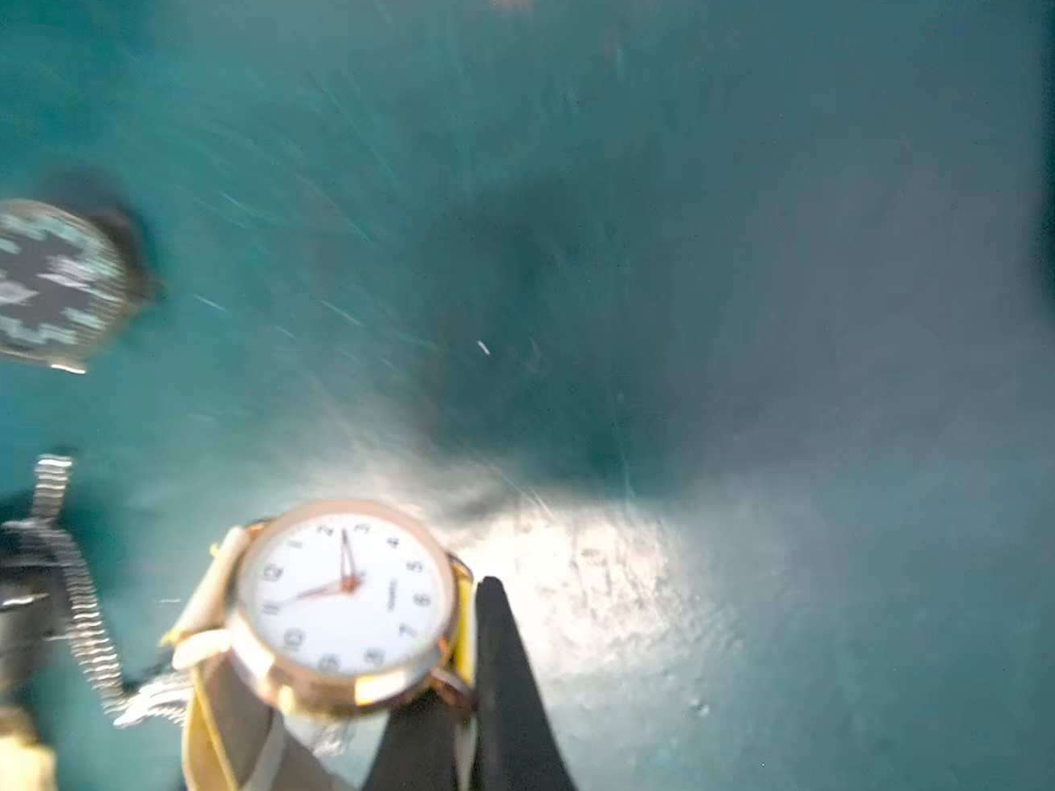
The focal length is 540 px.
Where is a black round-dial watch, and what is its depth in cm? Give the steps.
Pixel: (46, 272)
Edge pixels: (15, 357), (69, 210)
Apparent size = √((69 - 15)² + (357 - 210)²) = 157 px
Actual size ≈ 3.9 cm
Distance from the camera = focal length × actual size / apparent size = 540 × 3.9 / 157 = 13.4 cm
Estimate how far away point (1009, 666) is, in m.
0.128
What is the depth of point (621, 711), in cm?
14.2
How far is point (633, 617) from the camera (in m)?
0.141
